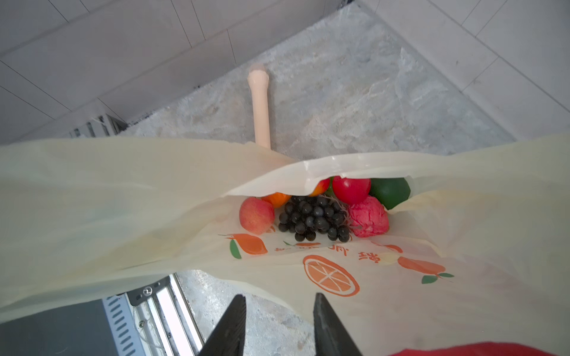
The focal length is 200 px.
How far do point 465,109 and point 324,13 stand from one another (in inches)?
17.77

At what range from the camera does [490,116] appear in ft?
1.426

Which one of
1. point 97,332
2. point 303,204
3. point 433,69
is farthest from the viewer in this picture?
point 433,69

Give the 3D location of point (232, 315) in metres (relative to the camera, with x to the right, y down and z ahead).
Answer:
(-0.017, 0.046, 0.076)

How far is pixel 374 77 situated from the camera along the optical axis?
0.479m

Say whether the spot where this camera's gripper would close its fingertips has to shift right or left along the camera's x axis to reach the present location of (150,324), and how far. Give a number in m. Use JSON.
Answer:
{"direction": "left", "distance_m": 0.225}

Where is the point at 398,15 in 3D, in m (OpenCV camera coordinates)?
(0.299, -0.392, 0.492)

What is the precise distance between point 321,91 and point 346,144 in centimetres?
14.1

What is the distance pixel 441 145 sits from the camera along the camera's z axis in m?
0.422

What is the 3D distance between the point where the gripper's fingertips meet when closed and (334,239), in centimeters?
22.5

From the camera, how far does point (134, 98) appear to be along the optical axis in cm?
49.6

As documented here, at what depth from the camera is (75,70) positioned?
1.301 ft

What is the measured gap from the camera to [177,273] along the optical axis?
38.3 centimetres

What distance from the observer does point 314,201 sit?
33.0 cm

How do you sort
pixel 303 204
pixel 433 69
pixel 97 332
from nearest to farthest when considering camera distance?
pixel 303 204 → pixel 97 332 → pixel 433 69

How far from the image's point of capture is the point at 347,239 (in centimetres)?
29.8

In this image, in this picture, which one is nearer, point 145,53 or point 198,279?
point 198,279

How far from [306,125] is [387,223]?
0.837ft

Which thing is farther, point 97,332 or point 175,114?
point 175,114

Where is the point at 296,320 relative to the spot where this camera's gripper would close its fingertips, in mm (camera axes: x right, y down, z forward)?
(33, 164, 249)

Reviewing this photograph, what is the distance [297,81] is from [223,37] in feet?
0.693

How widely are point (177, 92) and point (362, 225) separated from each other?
0.550 m

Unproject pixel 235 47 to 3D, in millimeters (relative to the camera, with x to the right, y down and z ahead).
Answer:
(-111, -348, 534)

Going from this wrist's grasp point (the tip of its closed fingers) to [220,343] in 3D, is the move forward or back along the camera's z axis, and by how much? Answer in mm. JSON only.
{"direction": "back", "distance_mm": 32}

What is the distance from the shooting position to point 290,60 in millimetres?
506

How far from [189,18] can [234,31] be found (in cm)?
11.3
